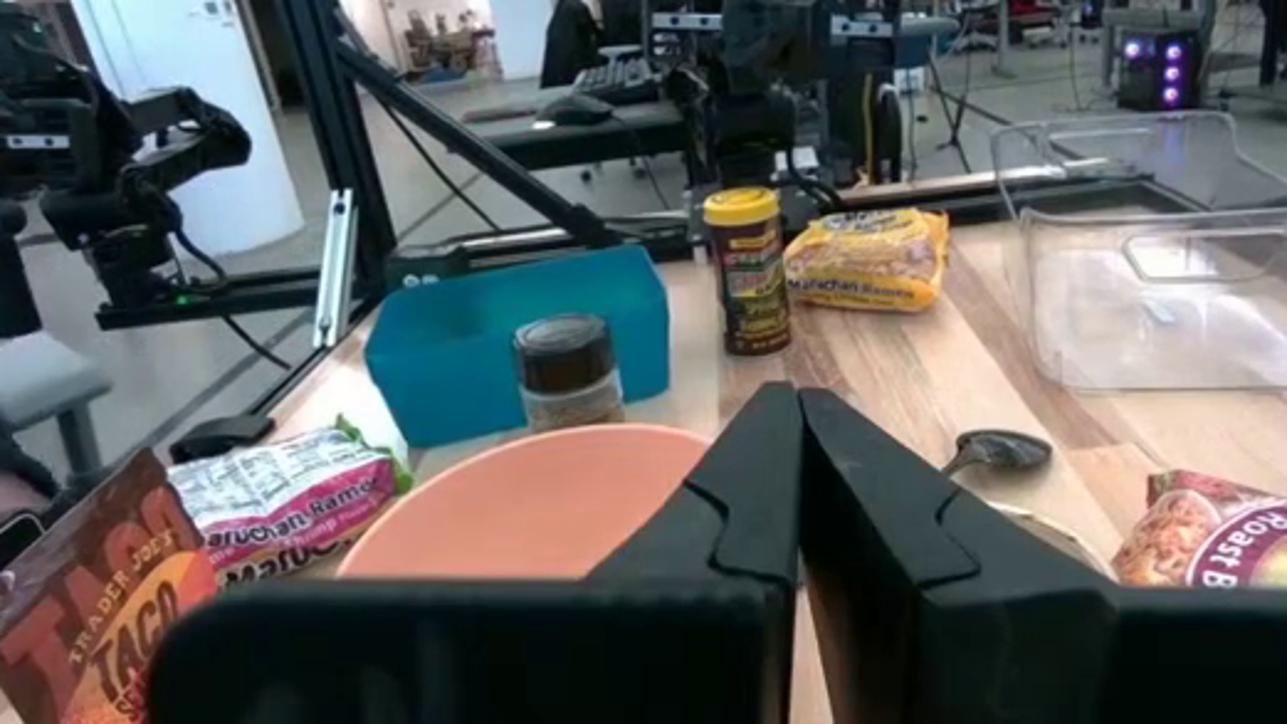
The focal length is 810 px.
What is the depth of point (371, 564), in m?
0.28
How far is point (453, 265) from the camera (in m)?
0.75
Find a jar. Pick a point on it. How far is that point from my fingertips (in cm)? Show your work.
Where the fingertips would meet: at (802, 421), depth ≈ 10.9 cm
Jar: at (566, 374), depth ≈ 34.9 cm
Ahead = object depth - fingertip depth = 34.9 - 10.9 = 24.0 cm
Right of the fingertips ≈ -7.9 cm
Down from the fingertips ≈ 2.1 cm
Distance = √(ahead² + right² + down²) = √(24.0² + (-7.9)² + 2.1²) = 25.4 cm
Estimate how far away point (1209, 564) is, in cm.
25.8
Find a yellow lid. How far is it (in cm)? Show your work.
Location: (742, 206)
Edge pixels: (705, 207), (776, 207)
Apparent size = 776 - 705 = 71 px
Real size ≈ 4.7 cm
Depth = focal length × real size / apparent size = 810 × 4.7 / 71 = 53.6 cm
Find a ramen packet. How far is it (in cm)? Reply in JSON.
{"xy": [1226, 537], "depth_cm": 26.5}
